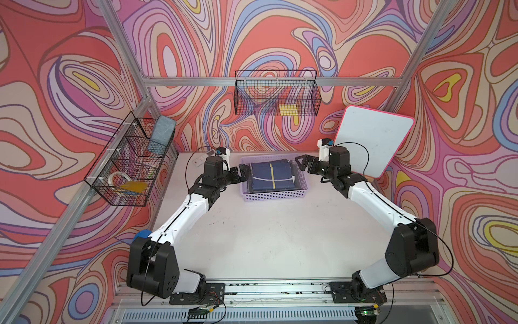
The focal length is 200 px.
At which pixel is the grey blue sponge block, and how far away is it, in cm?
(164, 128), 82.2 cm
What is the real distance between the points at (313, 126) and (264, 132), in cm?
28.3
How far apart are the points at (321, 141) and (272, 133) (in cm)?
43.7
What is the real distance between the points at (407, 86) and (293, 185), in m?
0.691
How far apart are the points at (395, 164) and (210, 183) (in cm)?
89.9
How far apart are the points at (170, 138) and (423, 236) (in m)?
0.895
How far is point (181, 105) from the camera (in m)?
1.023
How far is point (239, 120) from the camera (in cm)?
110.3
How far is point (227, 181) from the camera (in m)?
0.718
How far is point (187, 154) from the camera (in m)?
1.247
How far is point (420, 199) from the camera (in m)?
0.831
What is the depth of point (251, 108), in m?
1.040
